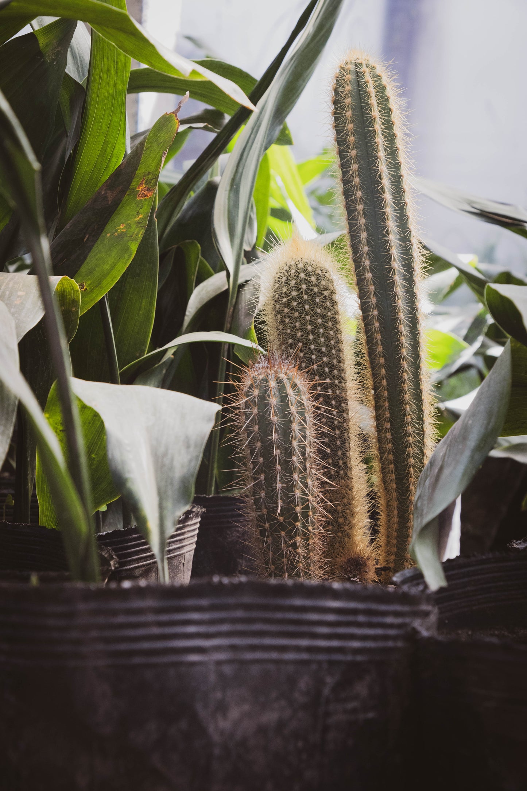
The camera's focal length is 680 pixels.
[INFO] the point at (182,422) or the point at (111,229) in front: The point at (182,422).
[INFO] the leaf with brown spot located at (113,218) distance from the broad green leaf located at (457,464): 27.3 centimetres.
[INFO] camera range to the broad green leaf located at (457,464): 34.7 centimetres.
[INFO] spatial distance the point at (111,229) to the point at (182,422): 18.4 centimetres.
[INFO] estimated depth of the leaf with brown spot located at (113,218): 45.2 centimetres.
